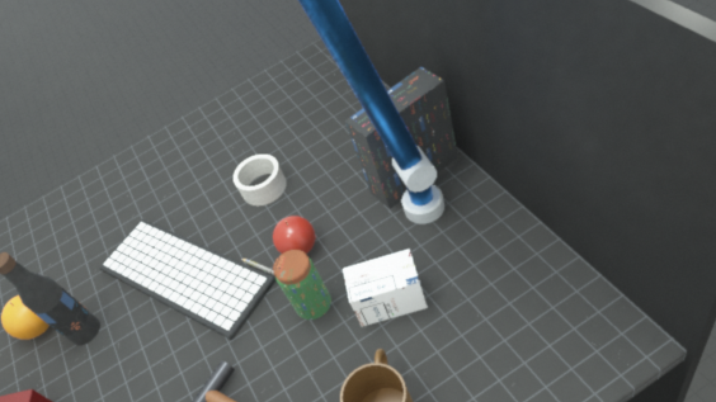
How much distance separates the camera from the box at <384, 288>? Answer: ~941 millimetres
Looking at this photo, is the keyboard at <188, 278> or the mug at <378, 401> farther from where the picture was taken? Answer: the keyboard
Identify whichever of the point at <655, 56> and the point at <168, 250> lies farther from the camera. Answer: the point at <168, 250>
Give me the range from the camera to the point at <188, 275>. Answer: ~1135 millimetres
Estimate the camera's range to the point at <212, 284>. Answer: ~1107 millimetres
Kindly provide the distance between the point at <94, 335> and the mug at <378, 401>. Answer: ~551 millimetres
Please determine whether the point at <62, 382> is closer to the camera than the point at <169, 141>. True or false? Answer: true
